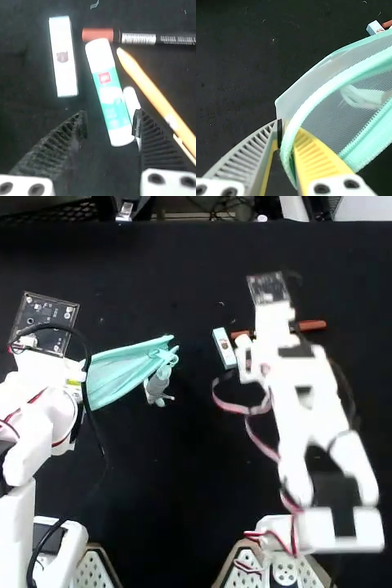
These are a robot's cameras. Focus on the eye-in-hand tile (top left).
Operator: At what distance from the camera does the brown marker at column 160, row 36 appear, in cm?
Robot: 16.6 cm
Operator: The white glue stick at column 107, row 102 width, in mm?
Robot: 19 mm
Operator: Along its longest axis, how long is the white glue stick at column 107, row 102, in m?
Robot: 0.087 m
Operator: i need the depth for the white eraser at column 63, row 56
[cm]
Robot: 15.2 cm
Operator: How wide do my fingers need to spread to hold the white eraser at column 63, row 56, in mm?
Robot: 17 mm
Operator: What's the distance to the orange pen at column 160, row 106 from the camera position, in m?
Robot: 0.159 m
